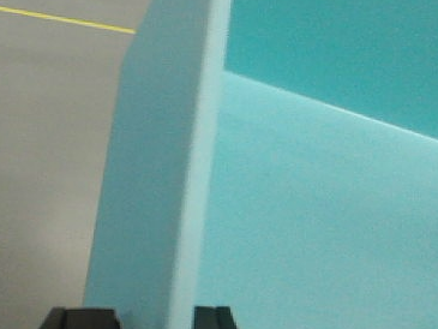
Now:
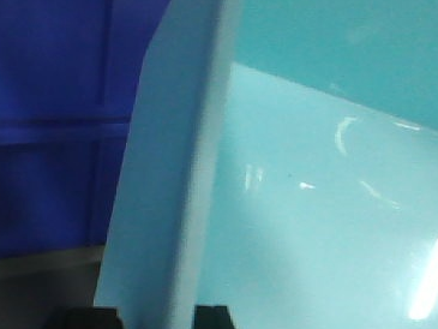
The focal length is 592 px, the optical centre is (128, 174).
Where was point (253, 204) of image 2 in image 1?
[238, 211]
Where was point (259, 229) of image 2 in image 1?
[244, 233]
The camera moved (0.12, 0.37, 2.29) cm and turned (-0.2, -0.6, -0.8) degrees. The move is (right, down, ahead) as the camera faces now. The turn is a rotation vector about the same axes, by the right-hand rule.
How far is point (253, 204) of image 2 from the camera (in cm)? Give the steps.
Match in image 1: (238, 211)
Lens distortion: small
With the camera's turn undone = (238, 211) rotated by (0.2, 0.6, 0.8) degrees = (244, 211)
Parallax in x = 244 - 253 = -9 px, too small to triangulate
Depth by eye ~ 22.4 cm
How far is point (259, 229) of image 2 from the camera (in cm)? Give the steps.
Match in image 1: (244, 233)
Lens distortion: small
With the camera's turn undone = (244, 233) rotated by (0.2, 0.6, 0.8) degrees = (250, 233)
Parallax in x = 250 - 259 = -9 px, too small to triangulate
Depth by eye ~ 22.0 cm
